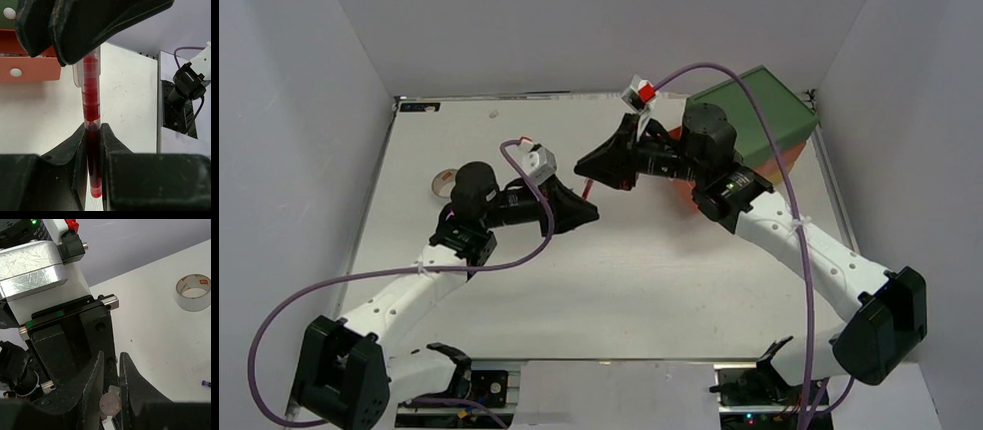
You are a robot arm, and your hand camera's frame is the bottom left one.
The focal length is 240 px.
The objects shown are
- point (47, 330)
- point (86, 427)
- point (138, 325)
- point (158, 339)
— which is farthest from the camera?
point (138, 325)

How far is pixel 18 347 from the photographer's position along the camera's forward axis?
0.504 metres

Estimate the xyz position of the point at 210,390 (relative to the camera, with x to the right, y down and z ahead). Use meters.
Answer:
(0.196, 0.122, 0.428)

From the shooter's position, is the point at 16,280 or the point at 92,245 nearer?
the point at 16,280

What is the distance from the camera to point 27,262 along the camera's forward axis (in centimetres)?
13.3

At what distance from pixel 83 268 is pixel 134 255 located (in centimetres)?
16.7

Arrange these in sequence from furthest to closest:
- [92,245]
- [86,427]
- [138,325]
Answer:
1. [92,245]
2. [138,325]
3. [86,427]

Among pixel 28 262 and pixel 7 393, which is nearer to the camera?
pixel 28 262

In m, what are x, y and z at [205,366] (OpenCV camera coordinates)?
(0.198, 0.084, 0.458)

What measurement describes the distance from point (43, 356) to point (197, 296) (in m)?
0.489

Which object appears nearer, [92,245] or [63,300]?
[63,300]

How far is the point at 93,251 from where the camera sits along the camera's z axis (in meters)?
0.726

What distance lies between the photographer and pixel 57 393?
0.085 metres

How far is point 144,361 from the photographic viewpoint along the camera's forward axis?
0.513 meters

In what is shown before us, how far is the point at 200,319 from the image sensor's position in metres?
0.525

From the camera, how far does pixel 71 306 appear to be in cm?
18.1

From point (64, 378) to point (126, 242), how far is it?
622 millimetres

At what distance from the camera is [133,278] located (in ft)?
2.235

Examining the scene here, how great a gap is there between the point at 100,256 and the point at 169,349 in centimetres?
38.4

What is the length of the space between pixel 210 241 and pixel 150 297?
0.249 metres

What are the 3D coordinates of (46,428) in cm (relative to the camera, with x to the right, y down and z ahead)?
(-1.1, 2.0, 4.6)

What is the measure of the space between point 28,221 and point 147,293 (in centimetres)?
46.7

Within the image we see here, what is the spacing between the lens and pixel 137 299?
0.629m
